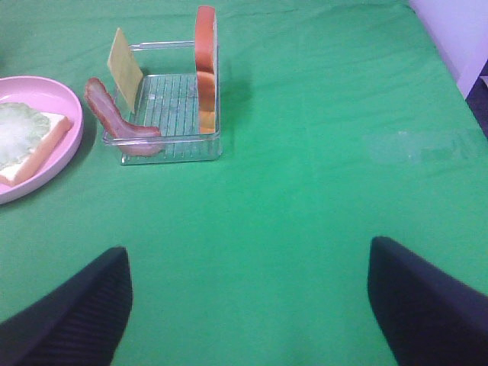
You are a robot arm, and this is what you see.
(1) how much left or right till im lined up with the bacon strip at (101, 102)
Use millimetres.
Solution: Probably 152 millimetres left.
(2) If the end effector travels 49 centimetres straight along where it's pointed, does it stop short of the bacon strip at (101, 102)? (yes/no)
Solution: no
